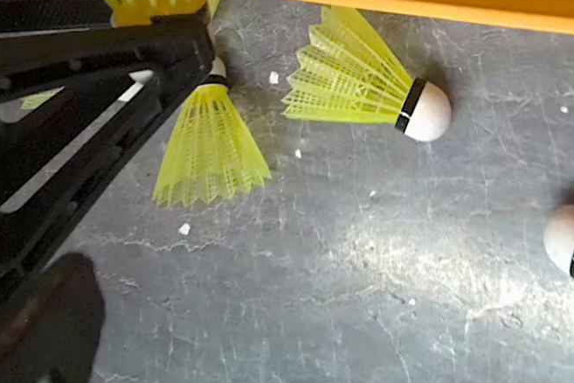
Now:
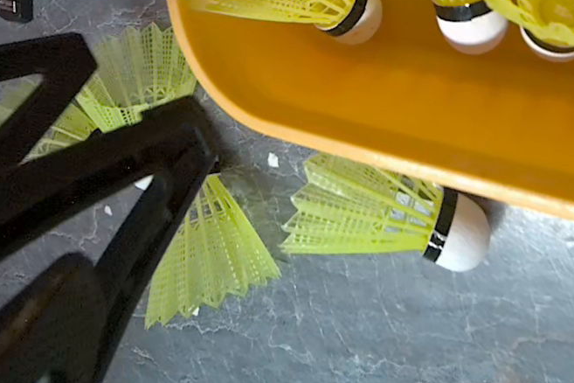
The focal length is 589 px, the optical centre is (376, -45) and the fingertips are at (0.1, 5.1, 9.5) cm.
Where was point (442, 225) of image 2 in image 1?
[409, 105]
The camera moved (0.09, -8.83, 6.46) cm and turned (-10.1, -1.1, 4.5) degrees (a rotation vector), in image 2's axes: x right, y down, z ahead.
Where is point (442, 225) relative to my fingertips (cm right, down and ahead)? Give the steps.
Match in image 1: (409, 105)
Lens distortion: small
Without the rotation = (409, 105) rotated by (10.1, 1.1, -4.5) degrees = (427, -5)
Disparity in y = -5 − 225 = -230 px
Pixels from centre = -5 − (-45) = 40 px
Depth = (focal length × move down − pixels from centre × move ahead) / disparity = (589 × (-8.83) − 40 × 6.46) / (-230) = (-5200.87 − 258.4) / (-230) = -5459.27 / (-230) = 23.7 cm
Right of the camera ≈ 2.7 cm
Down from the camera ≈ 10.1 cm
From the fingertips = (right, down, depth) − fingertips = (2.7, 10.1, 23.7) − (0.1, 5.1, 9.5) = (2.6, 5.0, 14.2) cm
If I closed now, would that point be between the fingertips? no
